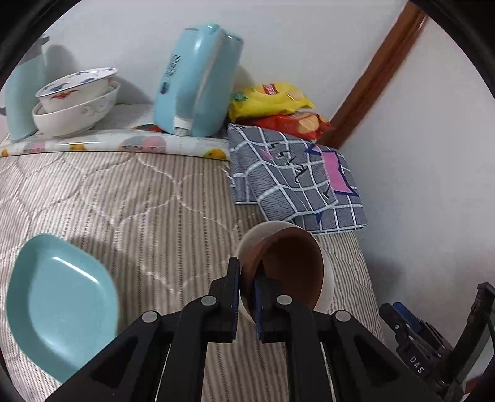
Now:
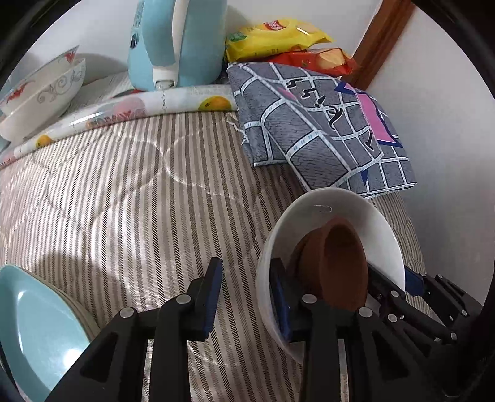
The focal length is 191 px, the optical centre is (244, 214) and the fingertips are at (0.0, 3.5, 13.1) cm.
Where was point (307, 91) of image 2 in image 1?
[282, 152]
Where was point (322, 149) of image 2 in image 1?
[280, 197]
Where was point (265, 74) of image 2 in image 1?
[254, 138]
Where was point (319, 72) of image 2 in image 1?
[295, 136]
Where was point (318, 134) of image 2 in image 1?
[280, 187]
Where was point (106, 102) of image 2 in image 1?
[136, 133]
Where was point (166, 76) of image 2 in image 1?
[184, 125]
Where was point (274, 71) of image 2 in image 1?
[260, 136]
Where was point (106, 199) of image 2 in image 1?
[133, 208]
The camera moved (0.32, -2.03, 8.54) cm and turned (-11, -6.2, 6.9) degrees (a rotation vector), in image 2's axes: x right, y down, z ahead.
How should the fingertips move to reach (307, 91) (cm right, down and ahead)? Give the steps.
Same point in image 1: (282, 152)
Lens distortion: too large to triangulate
Estimated depth ≈ 18.0 cm
Right of the camera ≈ 7.4 cm
Down from the camera ≈ -14.5 cm
Offset = (right, down, depth) - fingertips = (7.4, -14.5, 18.0) - (0.0, 3.5, 13.1) = (7.4, -18.0, 4.9) cm
Is that point where the fingertips would close? no
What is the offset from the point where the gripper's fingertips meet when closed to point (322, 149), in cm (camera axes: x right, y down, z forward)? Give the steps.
Same point in image 1: (280, 197)
Lens distortion: too large to triangulate
Estimated depth ≈ 13.2 cm
Right of the camera ≈ 6.0 cm
Down from the camera ≈ -5.0 cm
Offset = (right, down, depth) - fingertips = (6.0, -5.0, 13.2) - (0.0, 3.5, 13.1) = (6.0, -8.5, 0.1) cm
Is that point where the fingertips would close? no
